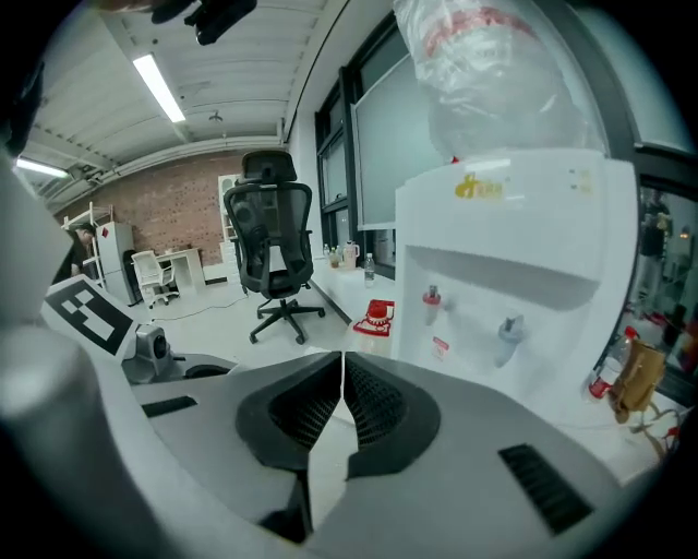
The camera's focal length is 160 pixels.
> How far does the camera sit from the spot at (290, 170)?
85.3 cm
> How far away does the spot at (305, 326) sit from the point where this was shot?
130.6 cm
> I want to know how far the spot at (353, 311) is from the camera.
117.0 cm
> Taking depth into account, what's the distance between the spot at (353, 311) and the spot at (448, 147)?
107.9 cm
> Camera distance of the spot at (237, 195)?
77.3 cm
